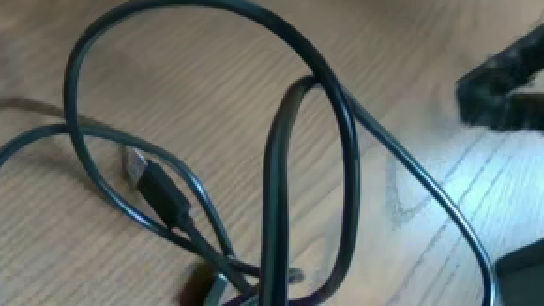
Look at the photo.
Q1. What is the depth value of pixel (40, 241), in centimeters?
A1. 24.9 cm

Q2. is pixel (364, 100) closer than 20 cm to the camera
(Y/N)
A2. N

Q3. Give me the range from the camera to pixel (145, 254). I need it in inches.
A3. 10.9 in

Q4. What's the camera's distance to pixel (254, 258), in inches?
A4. 12.4 in

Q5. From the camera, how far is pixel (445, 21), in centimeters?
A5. 50.0 cm

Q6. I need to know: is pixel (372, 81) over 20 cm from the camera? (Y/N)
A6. Y

